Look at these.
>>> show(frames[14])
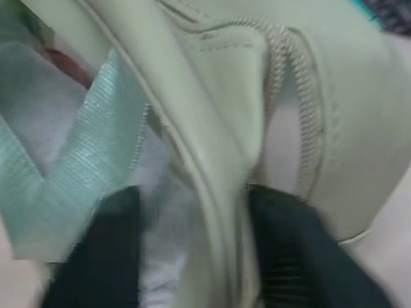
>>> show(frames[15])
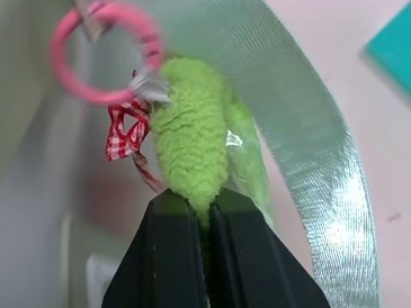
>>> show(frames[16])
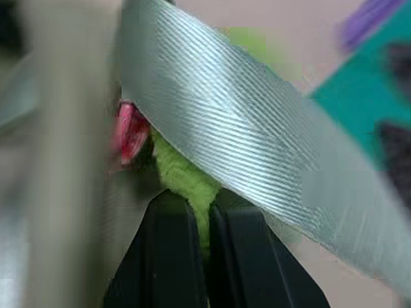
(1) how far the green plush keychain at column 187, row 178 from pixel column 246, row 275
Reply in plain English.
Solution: It's about 2.7 cm.
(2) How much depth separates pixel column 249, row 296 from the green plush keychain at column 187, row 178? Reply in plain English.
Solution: The green plush keychain at column 187, row 178 is 2.4 cm farther back.
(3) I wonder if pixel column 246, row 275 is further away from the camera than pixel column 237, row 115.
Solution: no
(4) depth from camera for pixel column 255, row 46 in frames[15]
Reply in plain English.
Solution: It's 12.2 cm away.
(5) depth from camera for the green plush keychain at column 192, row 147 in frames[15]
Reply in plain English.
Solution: About 9.1 cm.
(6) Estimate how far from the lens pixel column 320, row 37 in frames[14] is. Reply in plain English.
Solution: Approximately 10.5 cm.
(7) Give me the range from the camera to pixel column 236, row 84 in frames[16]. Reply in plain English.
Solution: I'd say 9.7 cm.
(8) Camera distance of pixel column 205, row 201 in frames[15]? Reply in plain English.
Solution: I'd say 8.9 cm.
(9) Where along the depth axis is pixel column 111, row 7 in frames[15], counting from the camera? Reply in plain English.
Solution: Roughly 8.8 cm.
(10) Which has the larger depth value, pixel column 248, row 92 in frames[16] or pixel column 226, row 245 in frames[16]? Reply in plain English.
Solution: Pixel column 248, row 92 in frames[16], by depth.
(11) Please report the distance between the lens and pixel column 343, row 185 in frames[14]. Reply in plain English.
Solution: Approximately 11.9 cm.
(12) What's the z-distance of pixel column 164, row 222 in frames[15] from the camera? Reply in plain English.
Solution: It's about 8.0 cm away.
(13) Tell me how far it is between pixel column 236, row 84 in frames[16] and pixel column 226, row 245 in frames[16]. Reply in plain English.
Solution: approx 3.8 cm
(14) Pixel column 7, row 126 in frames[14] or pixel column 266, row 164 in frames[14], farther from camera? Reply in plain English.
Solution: Pixel column 7, row 126 in frames[14].
